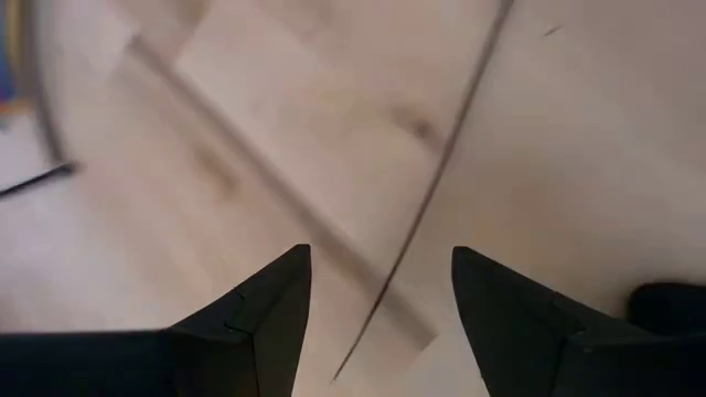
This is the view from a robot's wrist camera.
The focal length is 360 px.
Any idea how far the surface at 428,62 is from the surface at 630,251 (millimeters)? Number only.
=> 90
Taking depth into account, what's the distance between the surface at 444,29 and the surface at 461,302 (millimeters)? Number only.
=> 93
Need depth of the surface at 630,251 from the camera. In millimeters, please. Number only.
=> 109
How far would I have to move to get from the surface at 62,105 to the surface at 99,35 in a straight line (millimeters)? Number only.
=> 45
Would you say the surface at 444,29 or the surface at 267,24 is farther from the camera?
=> surface at 267,24
